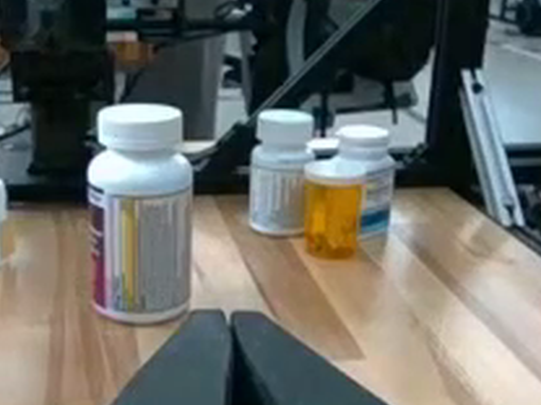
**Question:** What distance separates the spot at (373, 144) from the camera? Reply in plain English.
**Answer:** Seen from the camera, the spot at (373, 144) lies at a depth of 68.3 centimetres.

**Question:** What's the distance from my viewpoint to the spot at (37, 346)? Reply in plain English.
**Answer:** The estimated depth of the spot at (37, 346) from the camera is 50.1 centimetres.

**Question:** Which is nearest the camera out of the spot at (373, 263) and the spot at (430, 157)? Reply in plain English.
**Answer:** Between the spot at (373, 263) and the spot at (430, 157), the lens is nearest to the spot at (373, 263).

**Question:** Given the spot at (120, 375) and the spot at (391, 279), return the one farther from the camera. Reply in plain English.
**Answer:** Out of the spot at (120, 375) and the spot at (391, 279), the one further from the camera is the spot at (391, 279).

